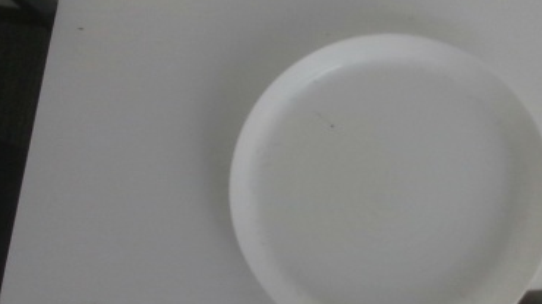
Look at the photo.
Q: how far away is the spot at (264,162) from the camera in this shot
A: 408 millimeters
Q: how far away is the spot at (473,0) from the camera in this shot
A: 422 millimeters
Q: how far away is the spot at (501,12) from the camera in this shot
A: 419 millimeters
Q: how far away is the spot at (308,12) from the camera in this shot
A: 431 millimeters
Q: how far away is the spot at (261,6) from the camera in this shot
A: 435 millimeters
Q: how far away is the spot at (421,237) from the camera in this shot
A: 393 millimeters
